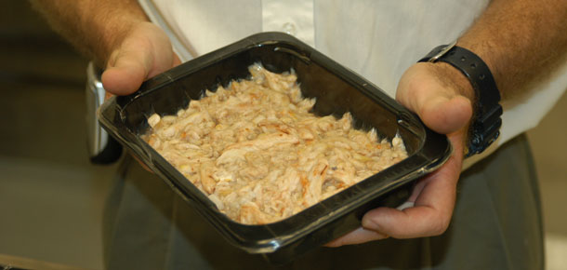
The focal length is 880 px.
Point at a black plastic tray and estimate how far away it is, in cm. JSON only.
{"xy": [329, 102], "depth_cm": 56.6}
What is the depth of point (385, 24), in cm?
59.2
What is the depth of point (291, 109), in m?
0.569
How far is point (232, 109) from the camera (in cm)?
56.2
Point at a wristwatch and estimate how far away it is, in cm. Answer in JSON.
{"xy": [482, 94], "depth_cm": 55.4}
